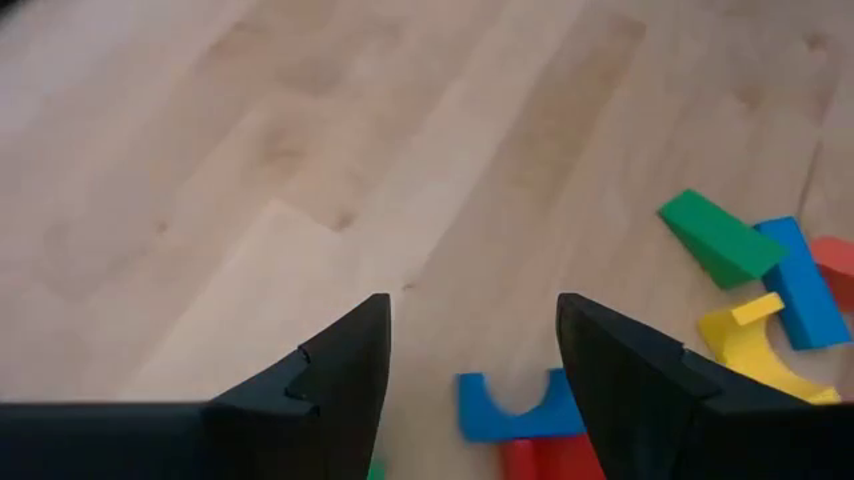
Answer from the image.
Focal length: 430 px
If a curtain were drawn across the photo starting from the left edge, would the yellow block @ (734,326) be hidden before the centre is? No
Going to the yellow block @ (734,326) and then back again, does the gripper move rightward first, in the camera's view? Yes
